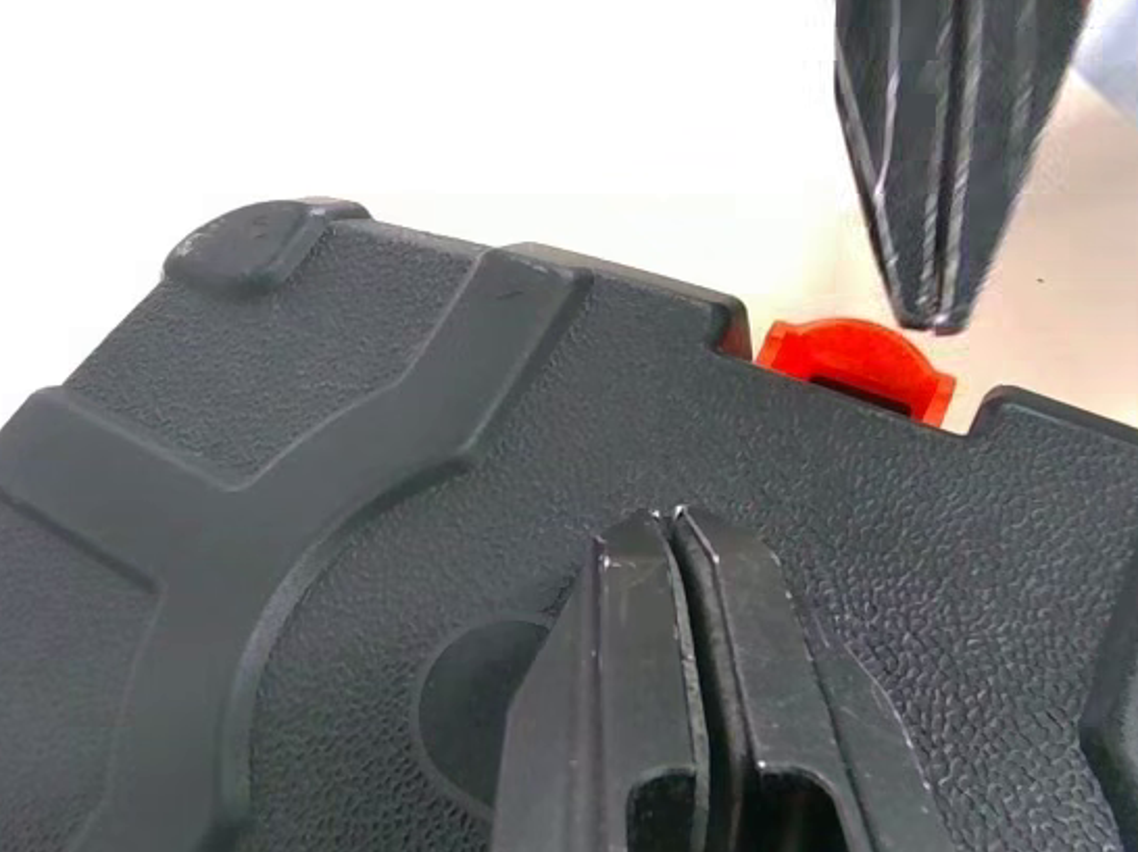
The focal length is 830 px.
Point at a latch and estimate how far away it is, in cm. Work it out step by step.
Position in the image: (851, 363)
Opposite edges: (769, 327), (954, 392)
Size in pixels = √((954 − 769)² + (392 − 327)²) = 196 px
Physical size ≈ 3.0 cm
Distance = focal length × physical size ÷ size in pixels = 830 × 3.0 ÷ 196 = 12.7 cm
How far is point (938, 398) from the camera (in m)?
0.119
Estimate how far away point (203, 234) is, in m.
0.149
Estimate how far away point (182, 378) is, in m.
0.137
